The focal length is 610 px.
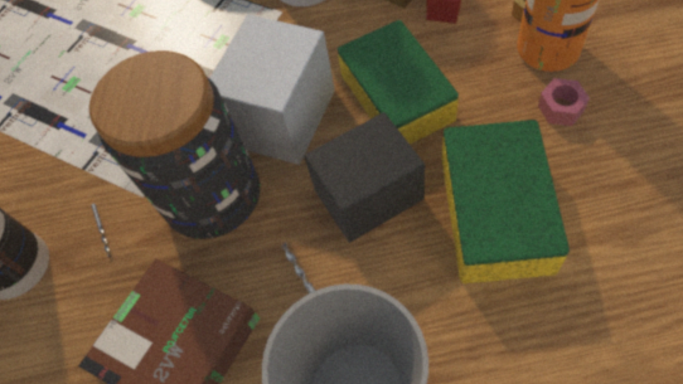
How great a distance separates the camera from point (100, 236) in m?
0.470

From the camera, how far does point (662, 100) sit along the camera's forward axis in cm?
47.2

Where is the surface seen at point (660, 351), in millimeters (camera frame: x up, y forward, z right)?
(-104, 381, 208)

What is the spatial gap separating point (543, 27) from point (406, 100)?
11.9 centimetres

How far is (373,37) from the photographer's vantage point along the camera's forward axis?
19.21 inches

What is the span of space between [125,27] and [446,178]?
1.092 feet

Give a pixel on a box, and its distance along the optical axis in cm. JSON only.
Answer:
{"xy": [172, 343], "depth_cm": 39.5}

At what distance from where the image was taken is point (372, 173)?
0.408 m

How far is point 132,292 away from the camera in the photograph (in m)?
0.415

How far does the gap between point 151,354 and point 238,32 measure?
0.234 meters

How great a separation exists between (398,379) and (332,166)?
0.480ft

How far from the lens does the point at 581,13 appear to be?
0.434m

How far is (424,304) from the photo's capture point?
1.363ft

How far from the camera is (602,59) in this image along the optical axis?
0.497 metres

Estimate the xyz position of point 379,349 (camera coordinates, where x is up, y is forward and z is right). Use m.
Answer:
(-0.103, 0.398, 0.026)
